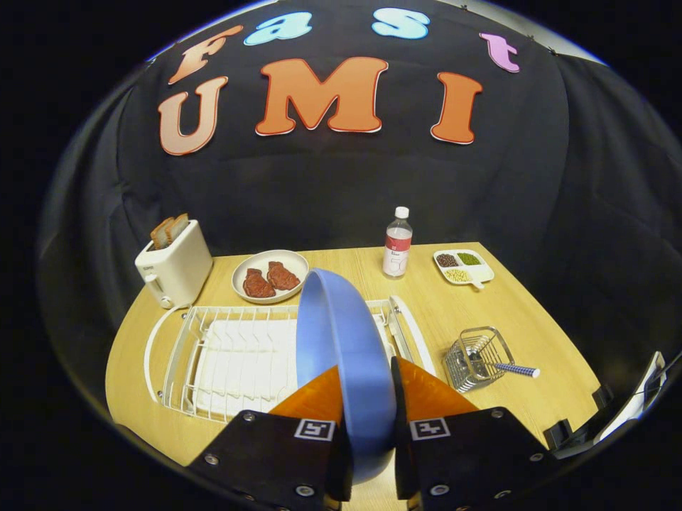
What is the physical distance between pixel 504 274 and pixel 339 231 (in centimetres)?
52.6

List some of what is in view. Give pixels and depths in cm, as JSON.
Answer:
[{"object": "divided snack tray", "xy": [464, 267], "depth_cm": 55.2}, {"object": "toaster", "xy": [175, 266], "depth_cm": 40.6}, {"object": "bottle", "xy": [397, 244], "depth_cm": 49.2}]

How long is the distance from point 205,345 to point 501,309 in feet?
2.09

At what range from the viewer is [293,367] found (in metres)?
0.34

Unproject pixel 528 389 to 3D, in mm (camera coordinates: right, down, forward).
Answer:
(315, 270, 234)

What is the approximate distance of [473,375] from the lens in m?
0.23

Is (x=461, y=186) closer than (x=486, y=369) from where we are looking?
No

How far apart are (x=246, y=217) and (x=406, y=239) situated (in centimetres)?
49.7

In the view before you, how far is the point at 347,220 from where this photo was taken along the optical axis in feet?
2.34

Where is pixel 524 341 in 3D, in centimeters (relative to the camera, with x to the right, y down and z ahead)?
(37.1, 20.1, 33.5)

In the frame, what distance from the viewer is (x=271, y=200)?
661mm

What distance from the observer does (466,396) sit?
0.26m

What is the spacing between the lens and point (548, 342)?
0.31m

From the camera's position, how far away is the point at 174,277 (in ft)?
1.34

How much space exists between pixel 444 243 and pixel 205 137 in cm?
86.4

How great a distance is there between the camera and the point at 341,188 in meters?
0.65

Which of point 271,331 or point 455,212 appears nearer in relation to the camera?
point 271,331
